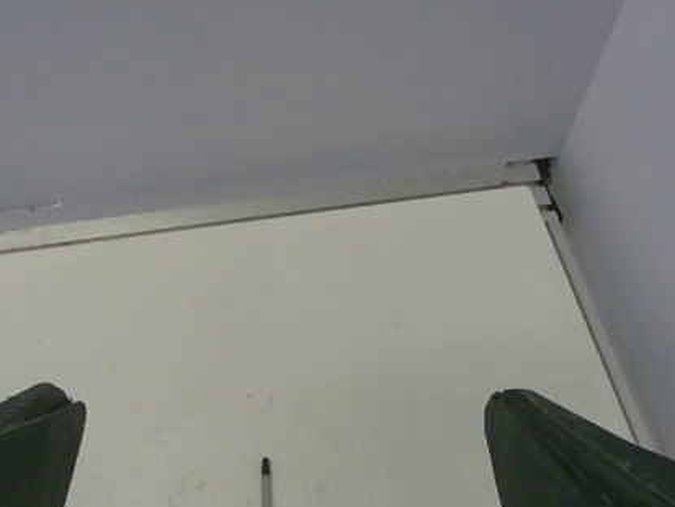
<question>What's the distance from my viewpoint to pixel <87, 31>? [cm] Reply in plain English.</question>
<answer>The range from the camera to pixel <87, 31> is 49.1 cm.</answer>
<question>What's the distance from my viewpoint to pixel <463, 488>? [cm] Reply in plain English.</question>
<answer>The range from the camera to pixel <463, 488> is 49.9 cm.</answer>
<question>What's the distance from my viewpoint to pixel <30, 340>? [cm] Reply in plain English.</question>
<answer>The range from the camera to pixel <30, 340> is 55.6 cm.</answer>
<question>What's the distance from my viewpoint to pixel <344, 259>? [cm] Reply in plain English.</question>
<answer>The range from the camera to pixel <344, 259> is 61.2 cm.</answer>
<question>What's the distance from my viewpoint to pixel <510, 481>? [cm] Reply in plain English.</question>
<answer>The range from the camera to pixel <510, 481> is 13.4 cm.</answer>
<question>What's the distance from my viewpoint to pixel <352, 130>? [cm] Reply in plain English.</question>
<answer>The range from the camera to pixel <352, 130> is 61.8 cm.</answer>
